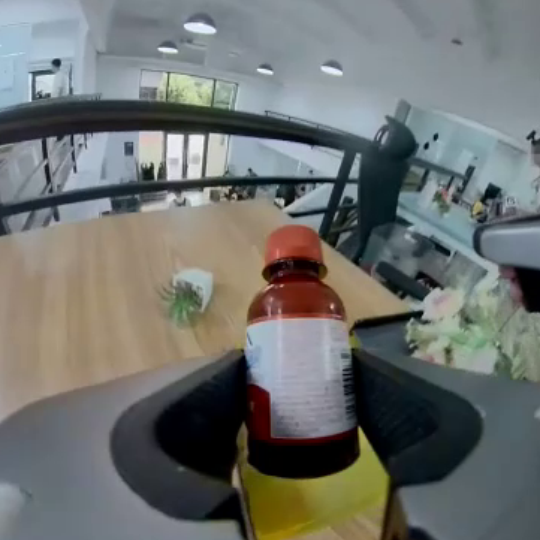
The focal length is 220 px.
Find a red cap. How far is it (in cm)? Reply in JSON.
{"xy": [295, 250], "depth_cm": 10.3}
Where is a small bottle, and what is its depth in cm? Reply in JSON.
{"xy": [298, 368], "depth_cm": 7.4}
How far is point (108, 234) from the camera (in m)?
0.41
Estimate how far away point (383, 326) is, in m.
0.30
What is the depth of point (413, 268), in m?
0.83
